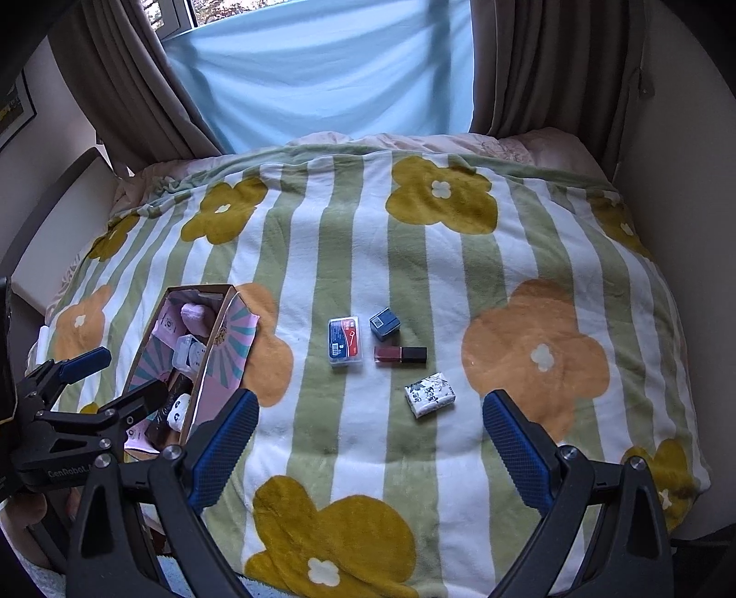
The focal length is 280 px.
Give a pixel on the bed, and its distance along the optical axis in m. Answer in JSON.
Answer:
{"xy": [414, 258], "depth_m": 0.484}

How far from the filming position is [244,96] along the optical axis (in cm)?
74.1

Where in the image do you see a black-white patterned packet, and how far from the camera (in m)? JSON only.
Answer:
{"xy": [430, 394], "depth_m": 0.371}

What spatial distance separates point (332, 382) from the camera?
41.8cm

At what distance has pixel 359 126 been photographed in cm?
89.0

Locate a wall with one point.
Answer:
(690, 207)

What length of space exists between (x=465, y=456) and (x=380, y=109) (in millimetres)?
1064

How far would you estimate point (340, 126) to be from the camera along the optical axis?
2.919 feet

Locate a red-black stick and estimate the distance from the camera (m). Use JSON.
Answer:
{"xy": [400, 355], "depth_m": 0.418}

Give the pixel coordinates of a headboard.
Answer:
(55,203)

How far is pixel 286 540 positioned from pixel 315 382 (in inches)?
9.88

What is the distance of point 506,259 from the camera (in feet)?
1.443

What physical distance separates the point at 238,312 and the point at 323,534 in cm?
36.1

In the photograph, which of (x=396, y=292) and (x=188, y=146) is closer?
(x=396, y=292)

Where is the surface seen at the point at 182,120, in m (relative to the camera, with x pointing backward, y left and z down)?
(-0.650, 0.660, -0.682)

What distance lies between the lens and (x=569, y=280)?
39.8 cm

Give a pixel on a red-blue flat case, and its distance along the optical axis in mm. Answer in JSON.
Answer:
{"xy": [344, 342], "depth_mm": 426}

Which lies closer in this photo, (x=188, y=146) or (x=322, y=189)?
(x=322, y=189)

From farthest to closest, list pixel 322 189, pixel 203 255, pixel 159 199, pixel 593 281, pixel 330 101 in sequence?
pixel 330 101 > pixel 159 199 > pixel 322 189 > pixel 203 255 > pixel 593 281

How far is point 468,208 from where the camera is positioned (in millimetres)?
522

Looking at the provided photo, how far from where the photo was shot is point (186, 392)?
1.332 ft

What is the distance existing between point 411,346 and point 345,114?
90.2 cm

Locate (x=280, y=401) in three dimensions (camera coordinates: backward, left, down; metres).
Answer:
(-0.406, 0.137, 0.138)
